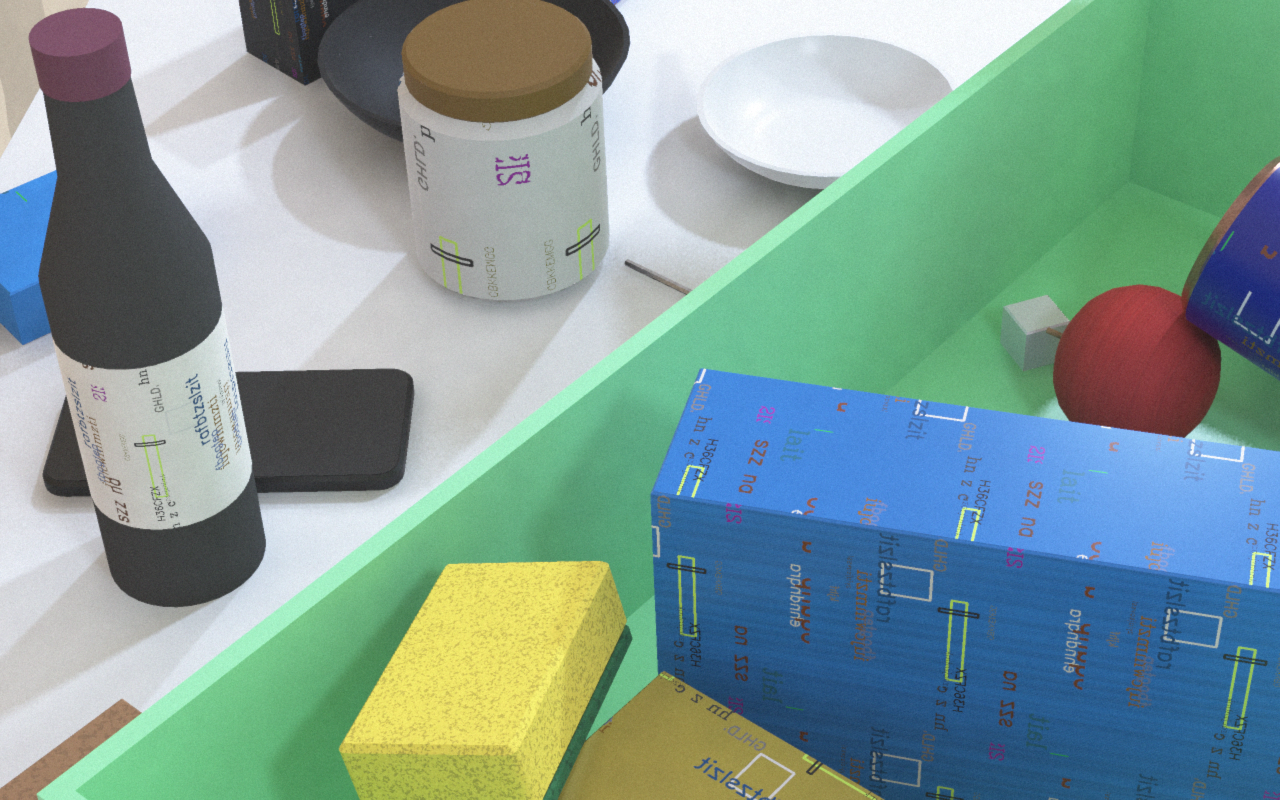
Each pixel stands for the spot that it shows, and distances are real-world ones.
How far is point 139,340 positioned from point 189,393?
0.032 metres

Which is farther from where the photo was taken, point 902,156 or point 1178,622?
point 902,156

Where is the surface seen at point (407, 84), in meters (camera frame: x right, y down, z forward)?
(-0.096, -0.131, 0.980)

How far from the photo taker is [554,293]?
1026 mm

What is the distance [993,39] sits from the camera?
117.5cm

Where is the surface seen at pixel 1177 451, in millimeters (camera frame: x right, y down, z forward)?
(159, 15, 698)

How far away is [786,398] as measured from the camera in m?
0.723

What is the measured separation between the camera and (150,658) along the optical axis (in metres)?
0.867

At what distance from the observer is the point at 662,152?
3.637ft

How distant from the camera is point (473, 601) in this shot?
2.356ft

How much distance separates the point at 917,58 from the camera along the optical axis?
111.7 centimetres

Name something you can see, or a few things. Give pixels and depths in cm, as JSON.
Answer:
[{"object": "bottle", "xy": [140, 334], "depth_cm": 80.5}, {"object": "bowl", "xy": [816, 102], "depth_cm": 112.9}]

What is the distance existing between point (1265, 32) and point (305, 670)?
19.78 inches

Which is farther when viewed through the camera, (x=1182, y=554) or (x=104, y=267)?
(x=104, y=267)

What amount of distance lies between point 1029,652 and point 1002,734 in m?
0.037

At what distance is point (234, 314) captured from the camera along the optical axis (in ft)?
3.361

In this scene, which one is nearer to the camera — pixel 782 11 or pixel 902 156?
pixel 902 156

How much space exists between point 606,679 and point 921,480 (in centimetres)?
11.2
